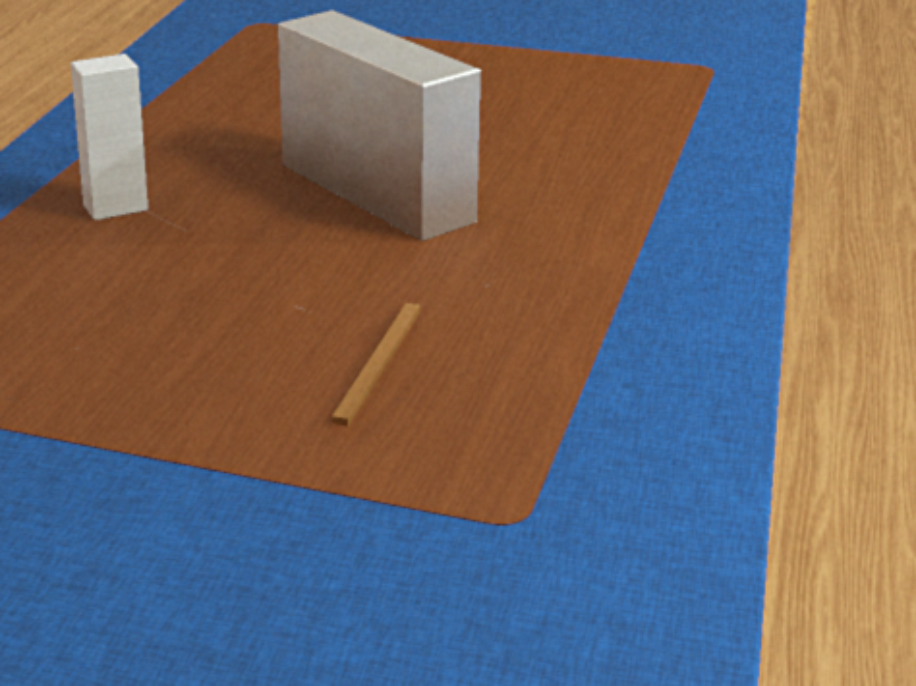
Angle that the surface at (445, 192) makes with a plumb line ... 0 deg
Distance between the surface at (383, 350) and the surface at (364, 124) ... 19.5 cm
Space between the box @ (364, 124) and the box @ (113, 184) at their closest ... 10.5 cm
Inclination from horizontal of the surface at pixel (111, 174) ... 90 deg
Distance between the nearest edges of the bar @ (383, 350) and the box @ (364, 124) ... 8.8 cm
